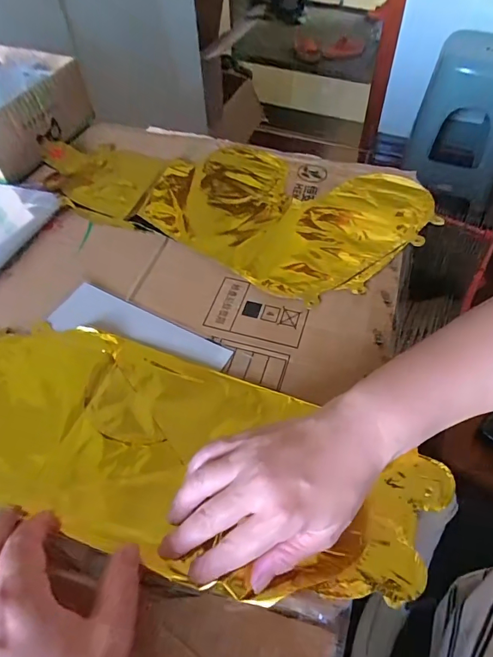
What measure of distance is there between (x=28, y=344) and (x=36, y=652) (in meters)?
0.248

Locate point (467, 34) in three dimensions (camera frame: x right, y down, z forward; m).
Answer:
(0.909, -1.179, 1.808)

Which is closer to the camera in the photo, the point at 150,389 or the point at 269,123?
the point at 150,389

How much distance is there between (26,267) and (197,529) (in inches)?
12.96

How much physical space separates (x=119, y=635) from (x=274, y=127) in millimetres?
2083

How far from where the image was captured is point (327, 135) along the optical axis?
211.6cm

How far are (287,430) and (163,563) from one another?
12.0 centimetres

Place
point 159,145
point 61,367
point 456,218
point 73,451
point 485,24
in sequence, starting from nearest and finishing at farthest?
point 73,451 < point 61,367 < point 159,145 < point 456,218 < point 485,24

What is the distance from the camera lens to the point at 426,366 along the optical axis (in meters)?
0.277

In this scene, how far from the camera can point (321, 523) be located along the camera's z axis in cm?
23.2

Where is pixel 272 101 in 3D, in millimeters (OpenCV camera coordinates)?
(163, -1231, 2508)

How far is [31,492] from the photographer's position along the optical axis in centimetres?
29.4

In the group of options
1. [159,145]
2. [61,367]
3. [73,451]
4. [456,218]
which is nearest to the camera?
[73,451]

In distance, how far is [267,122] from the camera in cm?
194.6

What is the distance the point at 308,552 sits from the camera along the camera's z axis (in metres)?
0.240

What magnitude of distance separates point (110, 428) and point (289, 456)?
5.83 inches

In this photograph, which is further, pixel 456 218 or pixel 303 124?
pixel 303 124

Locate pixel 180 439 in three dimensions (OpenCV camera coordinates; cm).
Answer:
(-4.9, 8.6, 31.3)

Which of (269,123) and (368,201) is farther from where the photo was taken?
(269,123)

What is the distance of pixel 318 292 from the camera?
0.414 m

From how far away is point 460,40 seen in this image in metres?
1.799

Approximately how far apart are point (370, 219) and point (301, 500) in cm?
36.0

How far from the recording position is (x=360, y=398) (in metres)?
0.263
